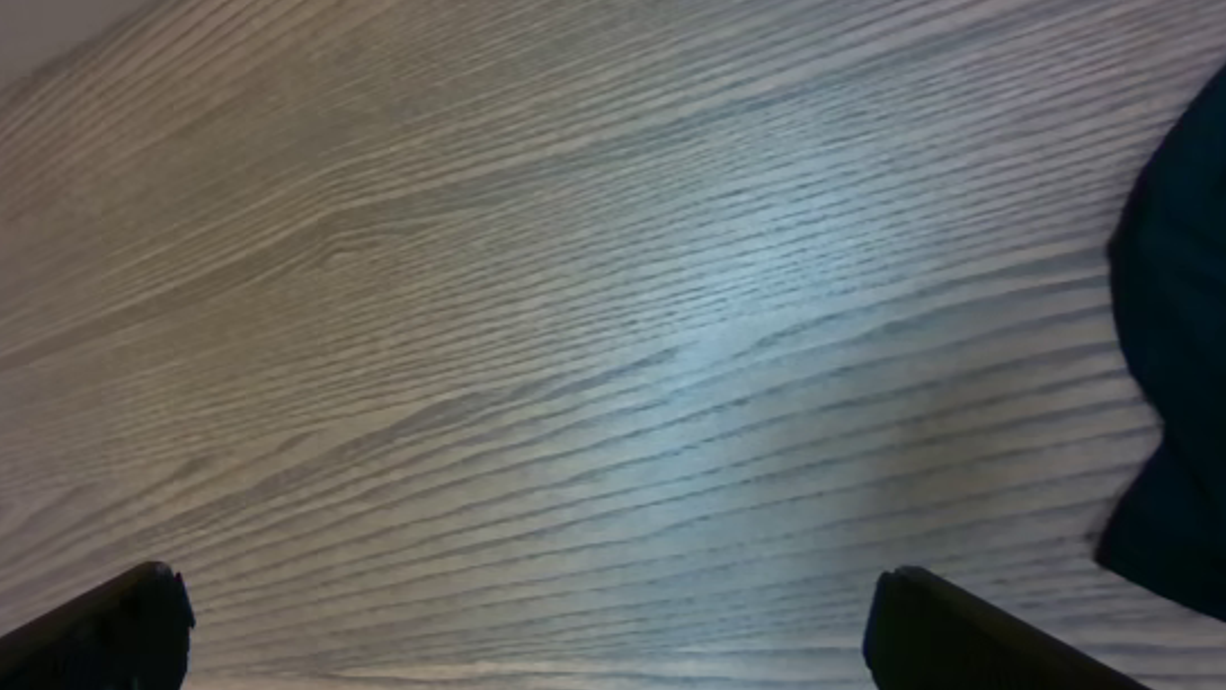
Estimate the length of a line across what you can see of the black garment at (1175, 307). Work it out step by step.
True size ≈ 14.9 cm
Edges: (1175, 127), (1175, 598)
Apparent size = 598 - 127 = 471 px
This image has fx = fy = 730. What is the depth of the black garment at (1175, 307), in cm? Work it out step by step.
Distance = focal length * true size / apparent size = 730 * 14.9 / 471 = 23.1 cm
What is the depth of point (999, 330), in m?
0.252
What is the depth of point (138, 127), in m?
0.415
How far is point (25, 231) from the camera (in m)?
0.456
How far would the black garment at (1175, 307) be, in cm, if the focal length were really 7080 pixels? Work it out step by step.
Distance = focal length * true size / apparent size = 7080 * 14.9 / 471 = 224.0 cm
